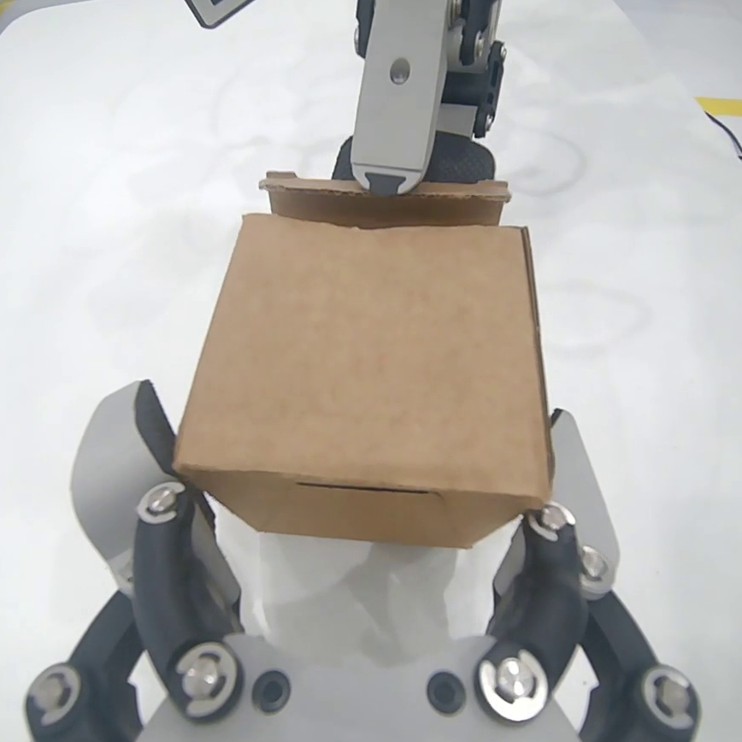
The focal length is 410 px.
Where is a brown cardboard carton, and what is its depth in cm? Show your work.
Pixel: (368, 391)
Endpoints: (201, 354), (541, 367)
Size in pixels = √((541 − 201)² + (367 − 354)²) = 340 px
True size ≈ 8.2 cm
Depth = focal length × true size ÷ size in pixels = 410 × 8.2 ÷ 340 = 9.9 cm
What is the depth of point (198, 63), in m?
0.306
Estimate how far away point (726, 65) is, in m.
1.320
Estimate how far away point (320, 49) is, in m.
0.312
